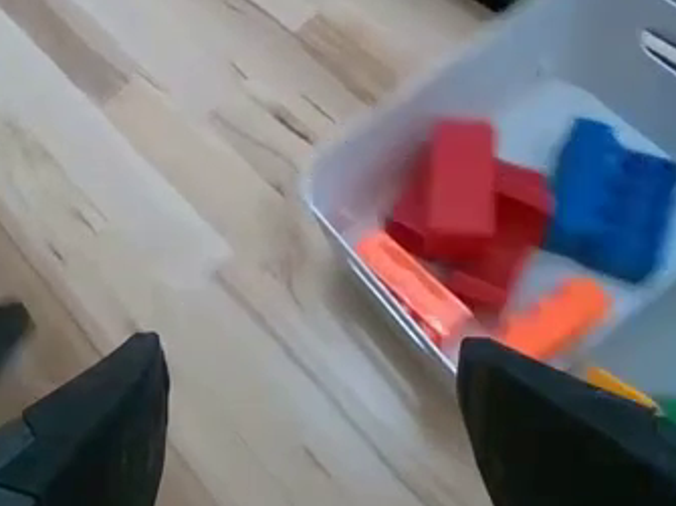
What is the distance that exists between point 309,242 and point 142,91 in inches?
6.40

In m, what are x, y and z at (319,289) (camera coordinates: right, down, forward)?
(-0.011, 0.020, 0.367)

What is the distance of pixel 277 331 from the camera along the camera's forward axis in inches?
14.12

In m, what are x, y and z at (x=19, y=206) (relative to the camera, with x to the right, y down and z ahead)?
(-0.206, -0.030, 0.400)

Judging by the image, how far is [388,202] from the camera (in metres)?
0.379

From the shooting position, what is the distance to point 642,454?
7.0 centimetres

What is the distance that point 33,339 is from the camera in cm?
36.5

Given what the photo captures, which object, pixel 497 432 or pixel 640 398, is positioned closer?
pixel 497 432

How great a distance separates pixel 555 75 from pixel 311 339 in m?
0.209

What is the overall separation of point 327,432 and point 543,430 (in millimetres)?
264

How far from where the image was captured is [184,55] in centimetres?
43.8

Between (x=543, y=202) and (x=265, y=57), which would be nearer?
(x=543, y=202)

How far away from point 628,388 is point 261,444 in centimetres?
17.5

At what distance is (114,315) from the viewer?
36.8 centimetres

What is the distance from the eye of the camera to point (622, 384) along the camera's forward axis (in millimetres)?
311

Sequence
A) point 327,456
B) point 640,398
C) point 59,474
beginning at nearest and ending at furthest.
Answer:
point 59,474 < point 640,398 < point 327,456

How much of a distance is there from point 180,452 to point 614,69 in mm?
309

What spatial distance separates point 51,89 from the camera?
1.429ft

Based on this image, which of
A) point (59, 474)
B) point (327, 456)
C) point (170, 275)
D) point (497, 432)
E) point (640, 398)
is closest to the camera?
point (59, 474)

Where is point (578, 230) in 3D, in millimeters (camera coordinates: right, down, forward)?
(115, -11, 333)

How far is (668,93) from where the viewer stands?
0.353 meters

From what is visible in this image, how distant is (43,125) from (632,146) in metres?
0.364

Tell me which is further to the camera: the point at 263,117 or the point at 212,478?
the point at 263,117
